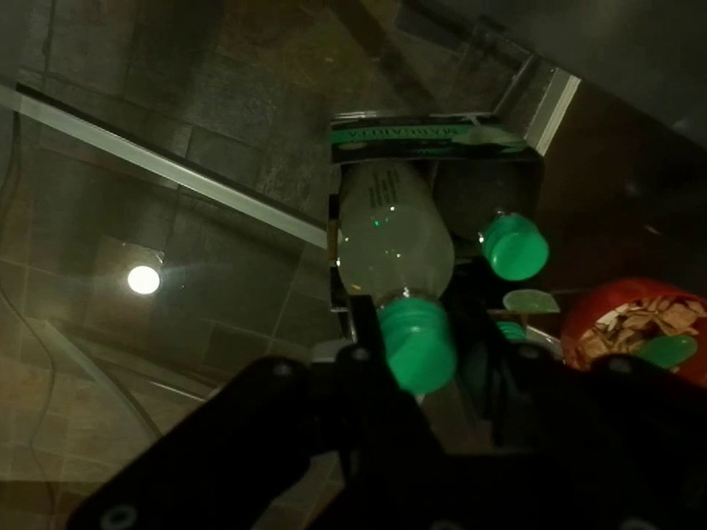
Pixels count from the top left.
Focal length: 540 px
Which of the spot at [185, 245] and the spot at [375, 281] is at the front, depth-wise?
spot at [375, 281]
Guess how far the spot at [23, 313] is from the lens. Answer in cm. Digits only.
47.5
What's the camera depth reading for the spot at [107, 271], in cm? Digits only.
45.7
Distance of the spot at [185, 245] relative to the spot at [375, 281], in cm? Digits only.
28.9
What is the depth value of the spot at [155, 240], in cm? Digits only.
44.3
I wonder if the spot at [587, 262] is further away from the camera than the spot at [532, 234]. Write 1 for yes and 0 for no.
1
